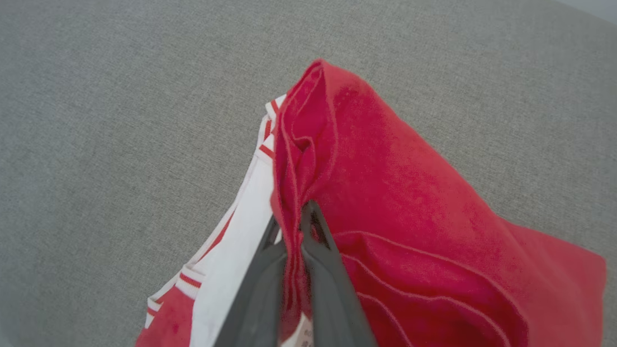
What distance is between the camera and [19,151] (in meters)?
0.205

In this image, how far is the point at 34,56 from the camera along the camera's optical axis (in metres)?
0.232

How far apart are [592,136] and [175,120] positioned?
0.298m

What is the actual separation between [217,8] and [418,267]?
0.824ft

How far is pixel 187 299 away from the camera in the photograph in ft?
0.530

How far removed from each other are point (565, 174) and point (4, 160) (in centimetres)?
41.2

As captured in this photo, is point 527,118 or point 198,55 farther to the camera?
point 198,55

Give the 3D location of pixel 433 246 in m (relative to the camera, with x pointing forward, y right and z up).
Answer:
(0.150, 0.070, -0.040)

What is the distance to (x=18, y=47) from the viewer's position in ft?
0.782

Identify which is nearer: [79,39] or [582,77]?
[582,77]

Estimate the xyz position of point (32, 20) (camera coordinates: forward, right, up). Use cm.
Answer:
(24.9, -25.3, 14.1)

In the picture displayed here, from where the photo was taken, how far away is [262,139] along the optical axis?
0.623 feet

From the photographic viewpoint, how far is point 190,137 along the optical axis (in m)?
0.196

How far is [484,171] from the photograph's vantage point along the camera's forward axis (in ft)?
0.589

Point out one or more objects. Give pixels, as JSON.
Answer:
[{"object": "garment", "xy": [395, 201]}]

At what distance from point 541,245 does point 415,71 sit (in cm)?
14.3

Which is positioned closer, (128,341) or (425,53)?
(128,341)

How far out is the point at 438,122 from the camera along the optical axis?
0.194 m
